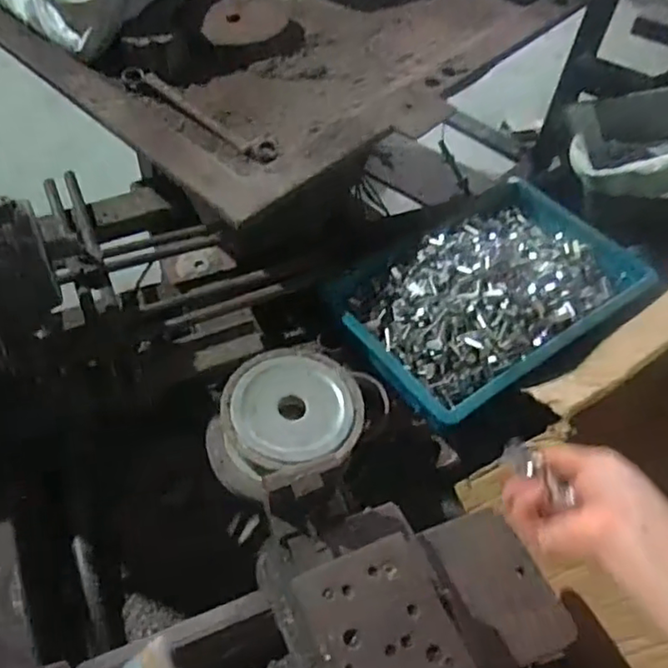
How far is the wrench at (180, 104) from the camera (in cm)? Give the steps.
Edges: (123, 71), (276, 158)
Physical size across the line of sight ~ 24.5 cm
Size in the image = sqrt((276 - 123)**2 + (158 - 71)**2) = 176 px
Focal length ~ 630 px
Distance from the camera = focal length * physical size / size in the image = 630 * 24.5 / 176 = 87.7 cm
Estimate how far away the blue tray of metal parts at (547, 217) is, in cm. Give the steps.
Edges: (376, 374), (596, 229)
Physical size across the line of sight ~ 34.3 cm
Size in the image = sqrt((596 - 376)**2 + (374 - 229)**2) = 263 px
Distance from the camera = focal length * physical size / size in the image = 630 * 34.3 / 263 = 82.2 cm
